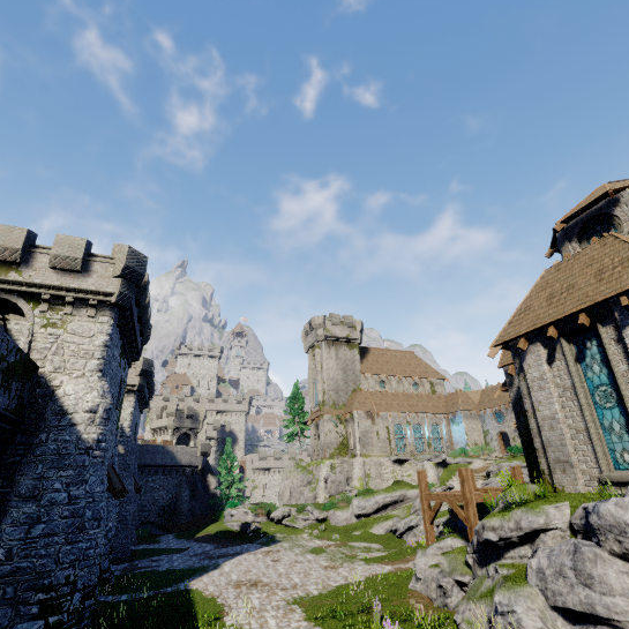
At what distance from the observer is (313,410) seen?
177 feet

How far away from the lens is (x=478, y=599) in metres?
11.9

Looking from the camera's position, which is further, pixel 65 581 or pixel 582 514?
pixel 65 581

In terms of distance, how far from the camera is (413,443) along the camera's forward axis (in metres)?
49.3

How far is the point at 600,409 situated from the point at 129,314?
2225 centimetres

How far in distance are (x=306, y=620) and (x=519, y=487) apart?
930 cm

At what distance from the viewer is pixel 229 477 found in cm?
5113

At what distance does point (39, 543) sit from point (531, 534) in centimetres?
1741

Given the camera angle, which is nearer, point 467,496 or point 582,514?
point 582,514

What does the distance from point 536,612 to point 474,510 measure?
538cm

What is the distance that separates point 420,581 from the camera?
16.2 metres

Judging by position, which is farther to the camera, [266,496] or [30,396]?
[266,496]

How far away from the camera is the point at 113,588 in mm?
21032

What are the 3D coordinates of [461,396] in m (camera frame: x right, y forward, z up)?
(21.24, 52.74, -11.95)

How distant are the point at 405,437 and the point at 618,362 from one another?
132 feet

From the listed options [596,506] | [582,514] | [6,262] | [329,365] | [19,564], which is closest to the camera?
[596,506]

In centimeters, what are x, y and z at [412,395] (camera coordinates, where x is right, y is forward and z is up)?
(1452, 5395, -1202)

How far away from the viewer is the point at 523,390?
49.3ft

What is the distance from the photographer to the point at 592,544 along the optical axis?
952 cm

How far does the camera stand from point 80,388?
17.1 m

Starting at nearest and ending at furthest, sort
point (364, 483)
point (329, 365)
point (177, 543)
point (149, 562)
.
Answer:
1. point (149, 562)
2. point (177, 543)
3. point (364, 483)
4. point (329, 365)

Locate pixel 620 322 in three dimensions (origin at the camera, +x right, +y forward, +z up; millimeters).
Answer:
(9951, 11785, -288)

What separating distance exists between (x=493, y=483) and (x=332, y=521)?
1619cm
